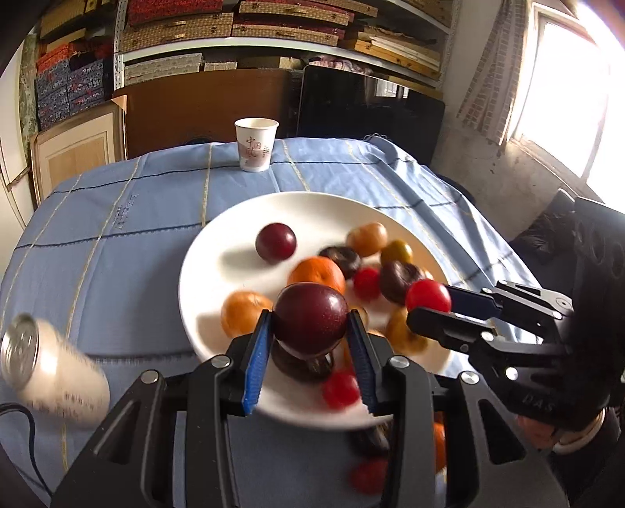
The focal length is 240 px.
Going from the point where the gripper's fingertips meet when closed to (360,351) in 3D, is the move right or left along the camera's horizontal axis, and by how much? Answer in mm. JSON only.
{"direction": "right", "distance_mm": 21}

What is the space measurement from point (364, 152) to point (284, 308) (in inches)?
20.45

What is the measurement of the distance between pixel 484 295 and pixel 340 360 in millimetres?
111

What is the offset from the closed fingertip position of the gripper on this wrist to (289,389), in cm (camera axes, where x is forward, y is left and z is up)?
(2.0, 1.4, -5.7)

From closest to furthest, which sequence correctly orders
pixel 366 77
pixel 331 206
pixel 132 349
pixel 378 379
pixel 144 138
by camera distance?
pixel 378 379, pixel 132 349, pixel 331 206, pixel 144 138, pixel 366 77

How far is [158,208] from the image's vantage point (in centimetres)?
28.7

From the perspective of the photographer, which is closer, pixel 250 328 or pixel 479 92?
pixel 250 328

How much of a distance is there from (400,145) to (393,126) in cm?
14.0

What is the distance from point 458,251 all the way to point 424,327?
0.805 feet

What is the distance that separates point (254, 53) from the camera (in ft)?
2.85

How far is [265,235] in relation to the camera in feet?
0.72

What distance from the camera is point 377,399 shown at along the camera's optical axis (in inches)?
2.45

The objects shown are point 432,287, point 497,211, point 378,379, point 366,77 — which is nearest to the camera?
point 378,379

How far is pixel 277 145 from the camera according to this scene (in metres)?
0.46

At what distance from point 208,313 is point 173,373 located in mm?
60

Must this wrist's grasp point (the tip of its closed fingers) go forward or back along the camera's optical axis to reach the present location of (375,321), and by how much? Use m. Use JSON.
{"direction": "forward", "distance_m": 0.073}

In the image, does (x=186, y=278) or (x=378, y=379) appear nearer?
(x=378, y=379)

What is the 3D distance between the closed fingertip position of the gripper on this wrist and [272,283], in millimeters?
101

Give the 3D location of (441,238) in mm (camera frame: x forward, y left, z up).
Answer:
(329, -204, 29)

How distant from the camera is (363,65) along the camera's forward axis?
1046 mm

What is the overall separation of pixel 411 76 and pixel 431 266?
1475mm

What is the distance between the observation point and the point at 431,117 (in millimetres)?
1183

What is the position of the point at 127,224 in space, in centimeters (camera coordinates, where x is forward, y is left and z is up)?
(25.4, 24.4, 4.4)

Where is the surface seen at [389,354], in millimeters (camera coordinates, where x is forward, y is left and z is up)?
(82, -30, -37)

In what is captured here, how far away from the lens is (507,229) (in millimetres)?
1066

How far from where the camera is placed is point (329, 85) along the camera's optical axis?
935 millimetres

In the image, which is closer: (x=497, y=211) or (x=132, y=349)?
(x=132, y=349)
